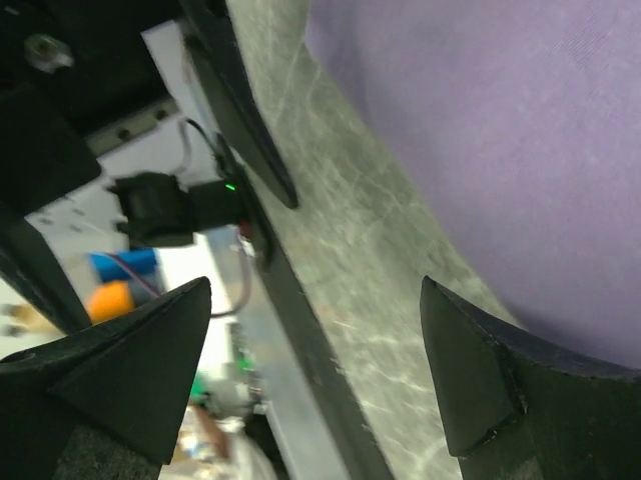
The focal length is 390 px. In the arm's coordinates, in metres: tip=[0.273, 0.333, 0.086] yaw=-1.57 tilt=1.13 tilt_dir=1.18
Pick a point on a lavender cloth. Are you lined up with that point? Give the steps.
Lavender cloth: at (504, 104)
Going straight down, the gripper lands at: (455, 244)
Offset right in the image ~ 0.012 m
Offset up in the image ~ 0.063 m
Image right, in the arm's axes = (cos(yaw), sin(yaw)) = (cos(-1.57), sin(-1.57)) = (0.001, -1.000)
Image up, in the arm's axes = (-sin(yaw), cos(yaw)) = (1.000, 0.001)
Move = offset right * image right + offset up * image up = 0.012 * (0.001, -1.000) + 0.063 * (1.000, 0.001) = (0.063, -0.012) m
Target = tip + move = (0.273, 0.333) + (0.063, -0.012) = (0.336, 0.321) m
Distance to move = sqrt(0.063**2 + (-0.012)**2) = 0.064 m
Lined up (within 0.02 m)? 0.064 >= 0.02, so no
